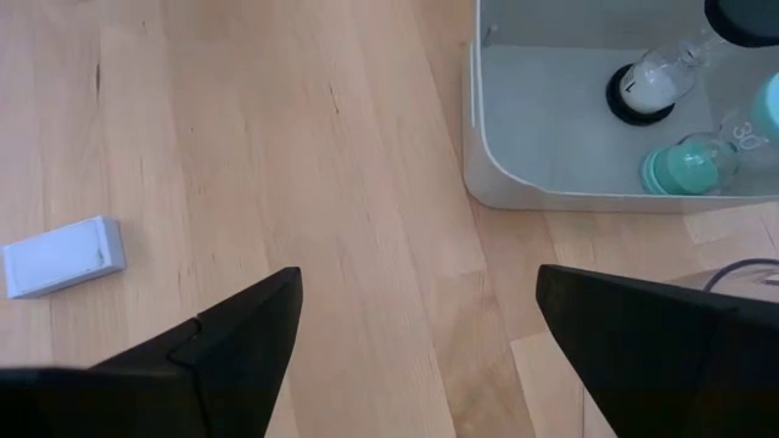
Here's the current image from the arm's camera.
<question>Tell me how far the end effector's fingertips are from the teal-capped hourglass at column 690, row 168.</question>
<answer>approximately 22.7cm</answer>
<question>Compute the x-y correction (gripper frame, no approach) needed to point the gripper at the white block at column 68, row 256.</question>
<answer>left 20.9cm, down 5.2cm</answer>
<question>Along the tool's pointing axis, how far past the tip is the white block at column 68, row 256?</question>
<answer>approximately 12.4cm</answer>
